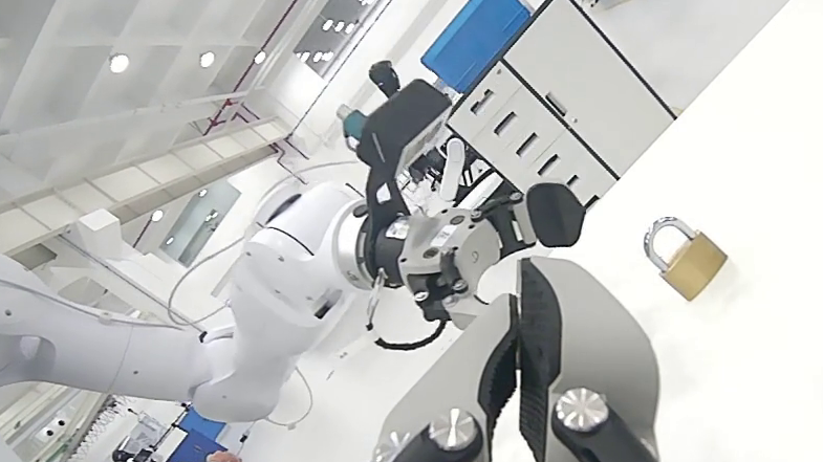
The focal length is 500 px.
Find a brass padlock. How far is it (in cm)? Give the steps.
Location: (697, 260)
Endpoints: (662, 274), (699, 233)
Size in the image = √((699 - 662)² + (274 - 233)²) = 55 px
Real size ≈ 4.0 cm
Distance = focal length × real size / size in the image = 500 × 4.0 / 55 = 36.4 cm
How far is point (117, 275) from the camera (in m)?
4.935
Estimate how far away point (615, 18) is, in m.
5.202
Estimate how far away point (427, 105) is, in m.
0.321
